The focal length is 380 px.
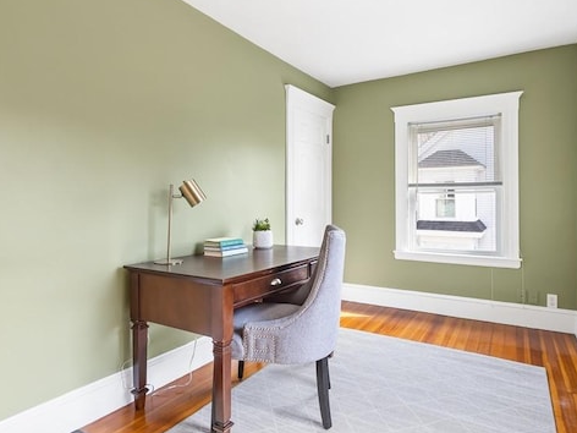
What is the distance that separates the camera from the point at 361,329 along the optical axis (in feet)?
10.7

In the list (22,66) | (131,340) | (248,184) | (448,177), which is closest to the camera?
(22,66)

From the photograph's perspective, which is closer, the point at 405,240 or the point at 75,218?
the point at 75,218

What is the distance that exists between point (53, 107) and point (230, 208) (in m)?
1.32

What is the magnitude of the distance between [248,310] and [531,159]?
2765 millimetres

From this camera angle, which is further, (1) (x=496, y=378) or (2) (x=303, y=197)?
(2) (x=303, y=197)

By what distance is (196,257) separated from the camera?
2.39 m

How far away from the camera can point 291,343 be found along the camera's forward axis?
179 cm

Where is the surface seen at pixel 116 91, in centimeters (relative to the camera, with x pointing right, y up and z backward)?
(-91, 67, -203)

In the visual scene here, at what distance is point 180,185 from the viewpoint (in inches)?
94.7

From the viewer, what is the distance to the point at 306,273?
2.38m

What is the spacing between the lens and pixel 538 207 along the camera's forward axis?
10.5ft

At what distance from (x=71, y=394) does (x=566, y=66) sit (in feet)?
13.4

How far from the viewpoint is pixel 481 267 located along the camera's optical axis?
11.3ft

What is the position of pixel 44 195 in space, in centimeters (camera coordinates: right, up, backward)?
(-110, 10, -175)

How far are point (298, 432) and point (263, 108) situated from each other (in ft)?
7.73

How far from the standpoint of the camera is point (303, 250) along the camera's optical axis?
2.68 meters

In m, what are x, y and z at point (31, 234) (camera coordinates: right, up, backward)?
(-1.13, -0.08, -1.71)

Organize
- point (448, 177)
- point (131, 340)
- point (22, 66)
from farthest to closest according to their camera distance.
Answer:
1. point (448, 177)
2. point (131, 340)
3. point (22, 66)

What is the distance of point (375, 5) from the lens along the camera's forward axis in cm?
242

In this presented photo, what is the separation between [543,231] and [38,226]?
11.8ft

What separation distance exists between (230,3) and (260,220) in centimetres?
157

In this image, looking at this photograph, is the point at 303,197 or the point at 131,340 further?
the point at 303,197
